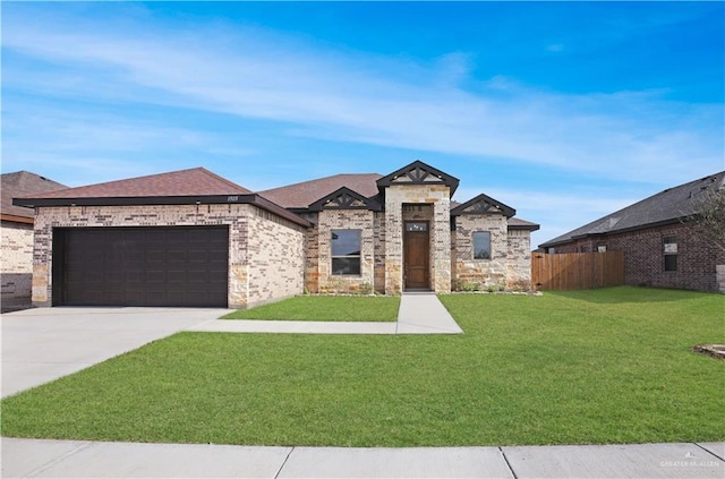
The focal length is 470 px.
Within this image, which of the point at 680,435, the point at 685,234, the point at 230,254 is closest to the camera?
the point at 680,435

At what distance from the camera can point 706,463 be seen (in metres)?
3.77

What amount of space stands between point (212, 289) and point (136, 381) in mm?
7783

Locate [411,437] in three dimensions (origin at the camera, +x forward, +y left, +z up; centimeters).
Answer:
(428, -45, -181)

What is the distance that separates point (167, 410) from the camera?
503cm

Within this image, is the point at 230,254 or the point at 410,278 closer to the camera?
the point at 230,254

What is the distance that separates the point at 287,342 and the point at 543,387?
4641 mm

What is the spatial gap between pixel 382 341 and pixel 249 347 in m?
2.42

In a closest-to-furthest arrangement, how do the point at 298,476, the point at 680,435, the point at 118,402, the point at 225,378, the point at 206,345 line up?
the point at 298,476 → the point at 680,435 → the point at 118,402 → the point at 225,378 → the point at 206,345

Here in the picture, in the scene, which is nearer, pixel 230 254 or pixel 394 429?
pixel 394 429

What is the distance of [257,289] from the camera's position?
555 inches

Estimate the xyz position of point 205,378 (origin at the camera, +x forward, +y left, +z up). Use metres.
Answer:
(6.27, 2.10, -1.87)

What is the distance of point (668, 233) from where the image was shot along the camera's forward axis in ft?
66.9

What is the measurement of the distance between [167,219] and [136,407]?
942 cm

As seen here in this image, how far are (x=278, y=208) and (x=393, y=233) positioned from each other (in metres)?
5.74

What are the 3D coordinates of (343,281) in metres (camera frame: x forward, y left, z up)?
(19.31, 0.77, -1.73)

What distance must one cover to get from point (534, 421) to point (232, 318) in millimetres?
8466

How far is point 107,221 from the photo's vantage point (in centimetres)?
1391

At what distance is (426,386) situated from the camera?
19.2ft

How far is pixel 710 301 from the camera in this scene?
14836 millimetres

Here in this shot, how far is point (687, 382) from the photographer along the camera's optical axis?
6004 mm

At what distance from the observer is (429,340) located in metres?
8.88

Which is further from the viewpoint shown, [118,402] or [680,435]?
[118,402]
